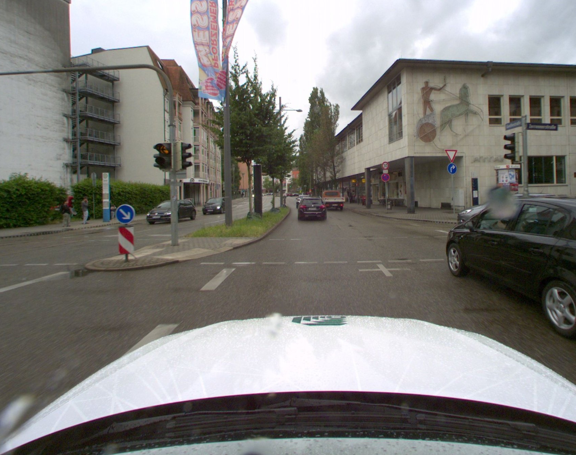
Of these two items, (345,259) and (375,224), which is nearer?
(345,259)

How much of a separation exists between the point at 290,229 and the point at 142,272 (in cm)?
835

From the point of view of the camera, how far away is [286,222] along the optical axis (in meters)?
19.1

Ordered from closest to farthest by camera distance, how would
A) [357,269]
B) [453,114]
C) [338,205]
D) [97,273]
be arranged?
[357,269] → [97,273] → [453,114] → [338,205]

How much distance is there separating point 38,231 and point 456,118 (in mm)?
25908

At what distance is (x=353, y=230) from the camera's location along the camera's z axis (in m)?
14.6

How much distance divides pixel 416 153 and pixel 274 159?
9.86m

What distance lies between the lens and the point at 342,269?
6.81 m

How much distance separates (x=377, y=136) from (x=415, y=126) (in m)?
6.16

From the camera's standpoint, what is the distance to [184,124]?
49.9m

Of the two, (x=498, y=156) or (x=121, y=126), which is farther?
(x=121, y=126)

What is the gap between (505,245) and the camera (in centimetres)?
420

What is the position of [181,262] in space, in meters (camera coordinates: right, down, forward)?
(-2.43, 0.77, 8.02)

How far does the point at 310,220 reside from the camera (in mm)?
20245

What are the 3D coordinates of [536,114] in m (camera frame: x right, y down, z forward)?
(21.09, -9.39, 25.46)

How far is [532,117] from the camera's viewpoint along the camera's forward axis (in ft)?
83.8

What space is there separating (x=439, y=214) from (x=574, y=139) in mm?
11996

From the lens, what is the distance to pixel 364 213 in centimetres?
2693

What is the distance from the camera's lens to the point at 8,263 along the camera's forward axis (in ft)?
29.0

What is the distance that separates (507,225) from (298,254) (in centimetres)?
511

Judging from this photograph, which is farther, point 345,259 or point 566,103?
point 566,103

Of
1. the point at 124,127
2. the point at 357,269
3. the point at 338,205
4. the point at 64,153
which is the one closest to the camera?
the point at 357,269

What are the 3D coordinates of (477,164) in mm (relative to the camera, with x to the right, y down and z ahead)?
(12996, -4236, 21268)
